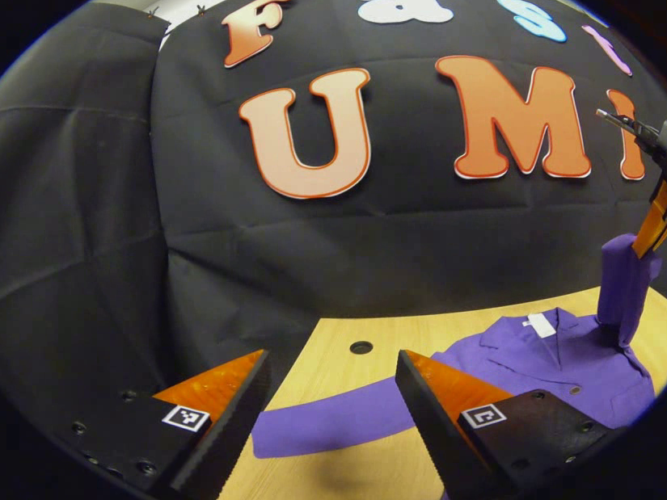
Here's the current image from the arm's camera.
Which object has the greater depth, the spot at (441, 107) or the spot at (392, 272)?
Answer:
the spot at (392, 272)
which is deeper the spot at (367, 368) or the spot at (348, 258)
Answer:
the spot at (348, 258)
Give me the direct distance from the spot at (441, 107) to the spot at (392, 272). Roughly is fine.
Answer:
487 mm
How far off is the spot at (238, 177) from whoever took this picture? Roughly is fine.
Answer:
665 mm
In this picture, how far from the camera is the spot at (423, 296)? Roughly is fine.
Answer:
688 mm
